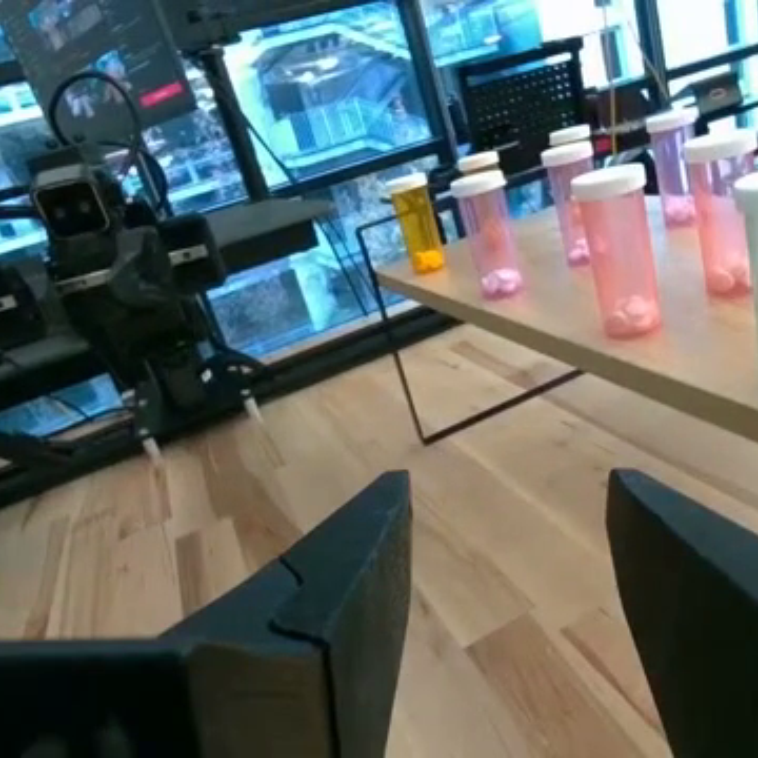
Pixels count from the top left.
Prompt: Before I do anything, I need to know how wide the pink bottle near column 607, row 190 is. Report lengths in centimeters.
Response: Something like 2.2 cm.

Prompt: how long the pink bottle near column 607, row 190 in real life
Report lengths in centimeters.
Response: Probably 6.4 cm.

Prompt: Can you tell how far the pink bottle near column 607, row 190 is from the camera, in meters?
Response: Around 0.237 m.

